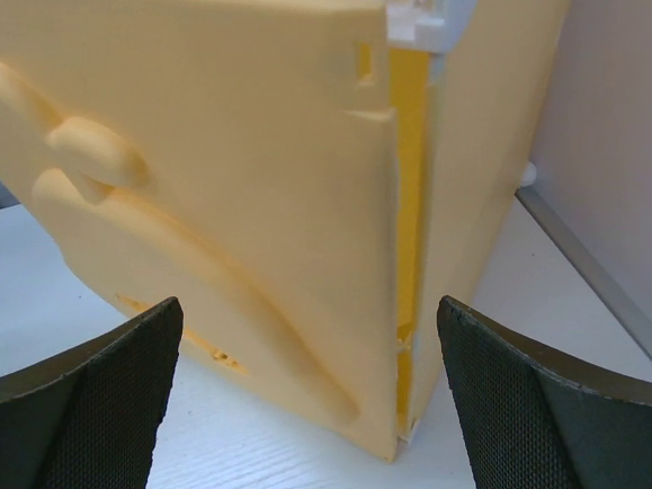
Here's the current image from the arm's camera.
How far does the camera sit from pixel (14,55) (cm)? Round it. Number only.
18
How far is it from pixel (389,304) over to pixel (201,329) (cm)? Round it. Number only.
17
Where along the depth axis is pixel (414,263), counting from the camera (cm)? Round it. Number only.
17
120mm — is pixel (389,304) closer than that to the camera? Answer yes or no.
No
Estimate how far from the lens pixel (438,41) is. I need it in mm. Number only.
102
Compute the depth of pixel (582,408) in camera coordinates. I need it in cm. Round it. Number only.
7
